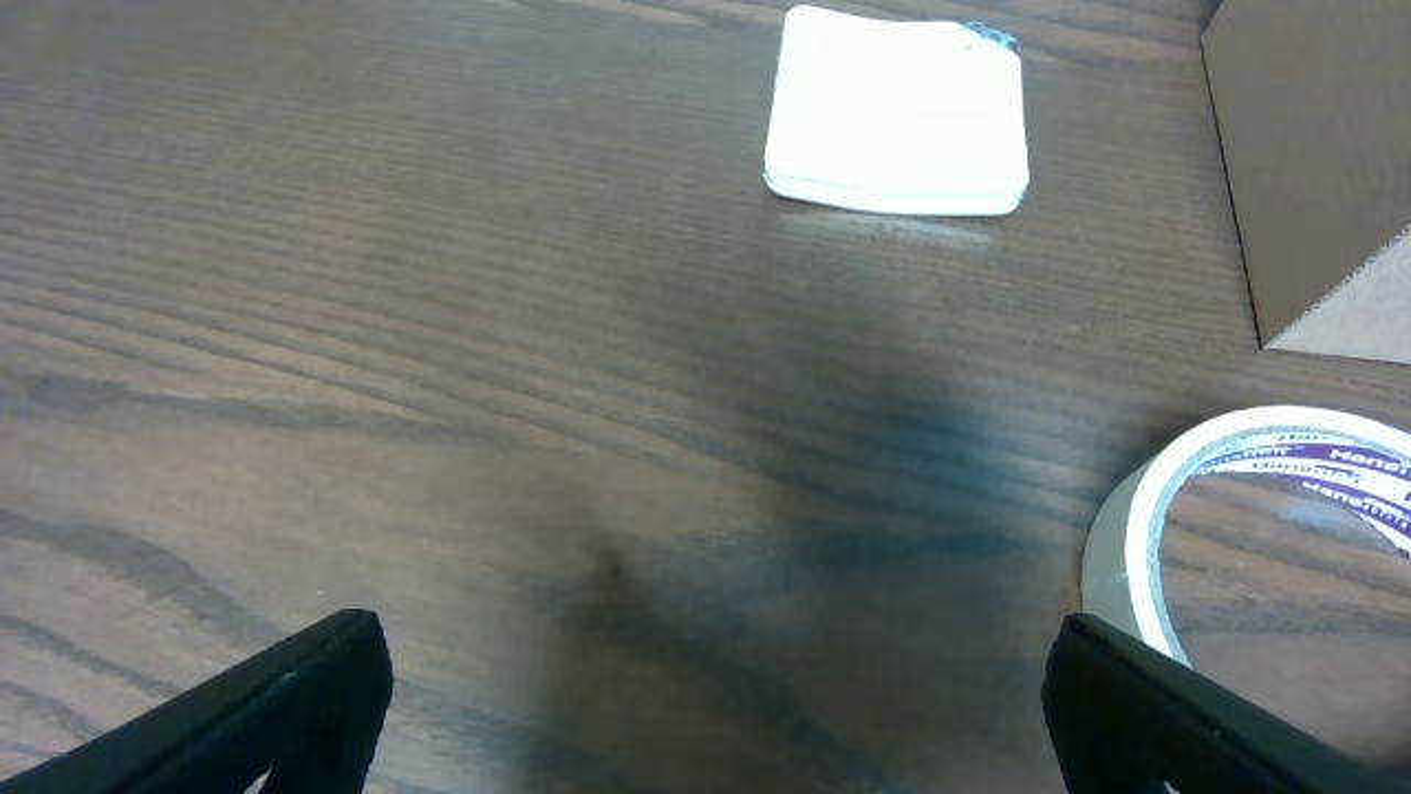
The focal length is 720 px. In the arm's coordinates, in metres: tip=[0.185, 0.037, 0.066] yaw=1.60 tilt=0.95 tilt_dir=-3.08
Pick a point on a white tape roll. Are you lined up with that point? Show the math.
White tape roll: pixel (1330, 451)
Spot straight below the gripper: (723, 705)
Offset right in the image ~ 0.142 m
Offset up in the image ~ 0.052 m
Image right, in the arm's axes = (cos(yaw), sin(yaw)) = (cos(1.60), sin(1.60)) = (-0.029, 1.000)
Image up, in the arm's axes = (-sin(yaw), cos(yaw)) = (-1.000, -0.029)
Move = offset right * image right + offset up * image up = 0.142 * (-0.029, 1.000) + 0.052 * (-1.000, -0.029) = (-0.056, 0.140) m
Target = tip + move = (0.185, 0.037) + (-0.056, 0.140) = (0.129, 0.177) m
Distance to move = sqrt((-0.056)**2 + 0.140**2) = 0.151 m
Lined up (within 0.02 m)? 0.151 >= 0.02, so no
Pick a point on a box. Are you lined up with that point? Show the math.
Box: pixel (1306, 56)
Spot straight below the gripper: (723, 705)
Offset right in the image ~ 0.161 m
Offset up in the image ~ 0.158 m
Image right, in the arm's axes = (cos(yaw), sin(yaw)) = (cos(1.60), sin(1.60)) = (-0.029, 1.000)
Image up, in the arm's axes = (-sin(yaw), cos(yaw)) = (-1.000, -0.029)
Move = offset right * image right + offset up * image up = 0.161 * (-0.029, 1.000) + 0.158 * (-1.000, -0.029) = (-0.163, 0.156) m
Target = tip + move = (0.185, 0.037) + (-0.163, 0.156) = (0.022, 0.193) m
Distance to move = sqrt((-0.163)**2 + 0.156**2) = 0.226 m
Lined up (within 0.02 m)? 0.226 >= 0.02, so no
